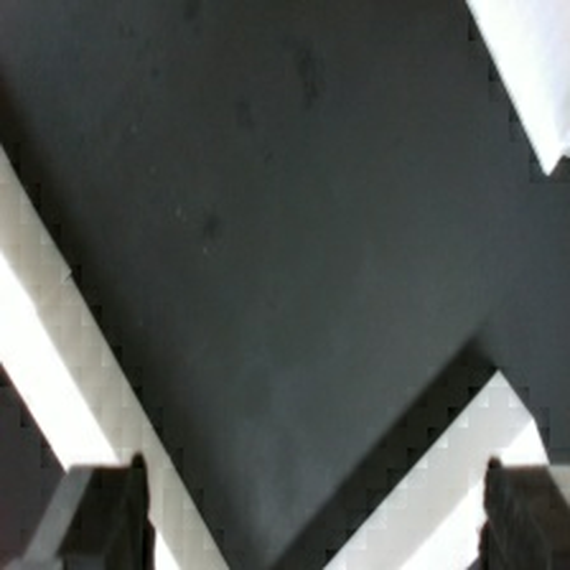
camera proximity pixel (253,49) vs pixel (240,400) ... pixel (253,49)
pixel (477,41) ↔ pixel (438,64) distance (mm) ... 18
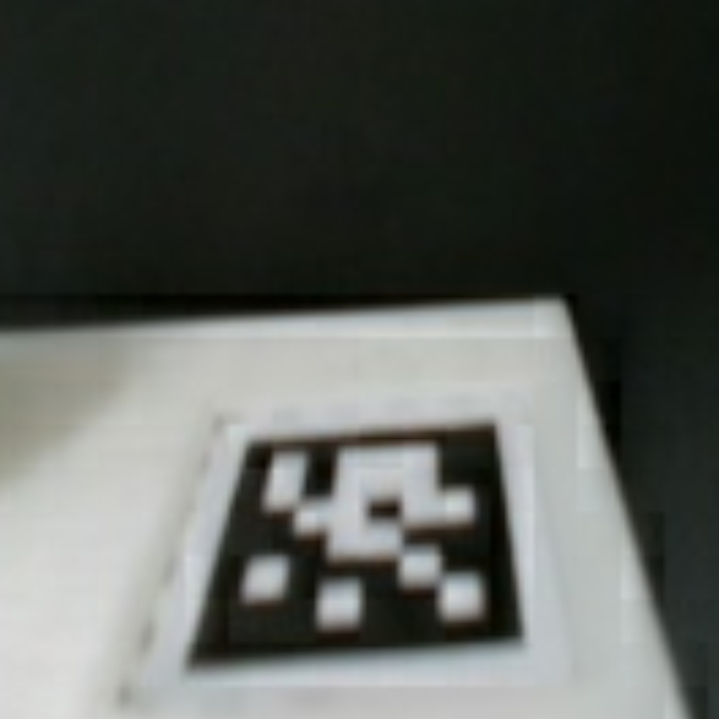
pixel (324,367) ↔ pixel (334,84) distance (mm) ... 17
